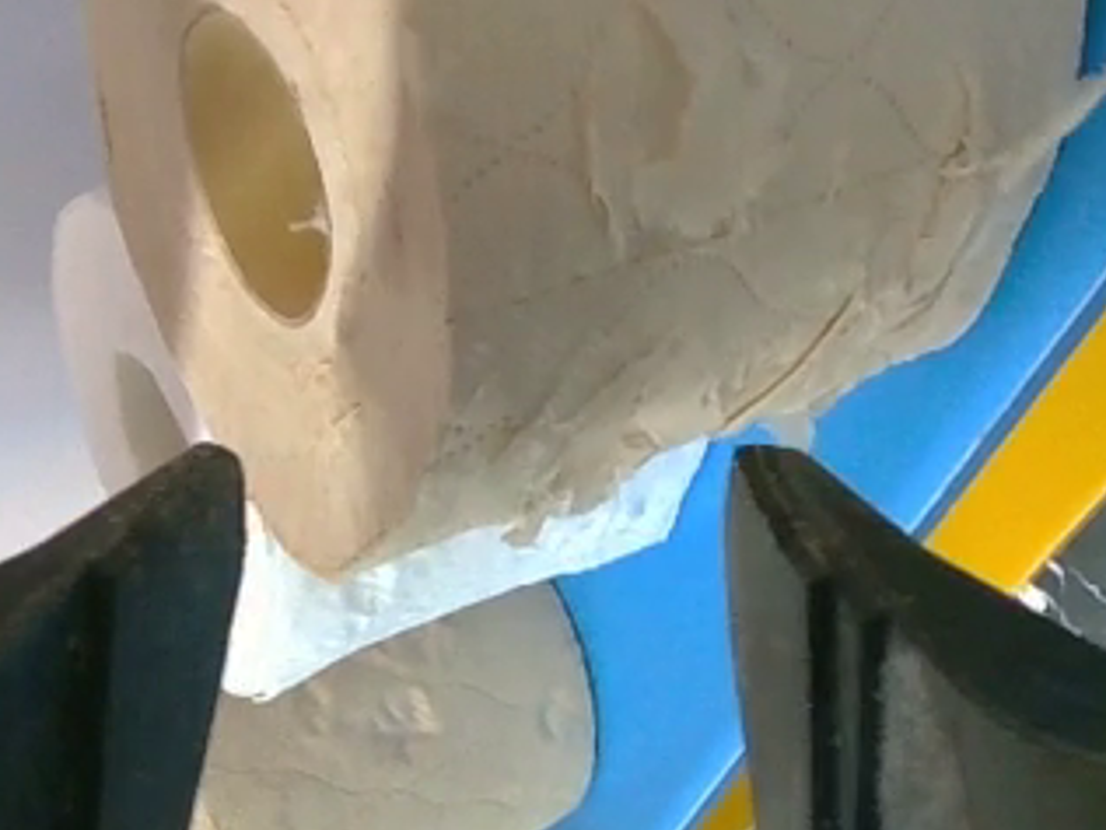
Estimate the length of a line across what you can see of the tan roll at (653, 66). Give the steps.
Real size: about 14.0 cm
Endpoints: (109, 143), (1083, 6)
Size in the image = sqrt((1083 - 109)^2 + (143 - 6)^2) = 984 px
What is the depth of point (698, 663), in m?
0.326
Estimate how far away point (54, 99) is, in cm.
40.1
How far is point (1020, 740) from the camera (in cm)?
6.8
